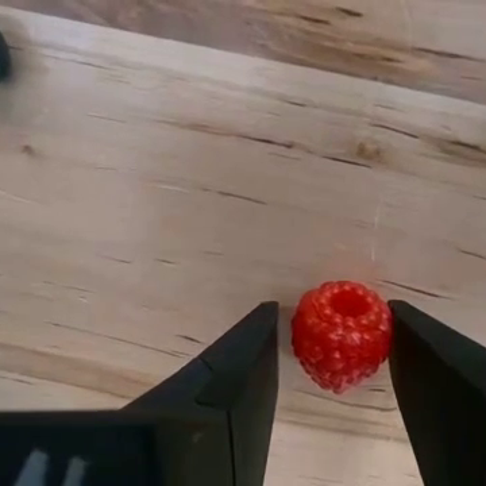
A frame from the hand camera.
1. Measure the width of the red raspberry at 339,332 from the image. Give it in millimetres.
24 millimetres
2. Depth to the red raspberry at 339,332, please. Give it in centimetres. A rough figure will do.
10 centimetres
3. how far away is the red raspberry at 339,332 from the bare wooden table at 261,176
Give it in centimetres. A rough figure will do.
4 centimetres
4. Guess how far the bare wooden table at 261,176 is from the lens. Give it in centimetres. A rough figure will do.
10 centimetres
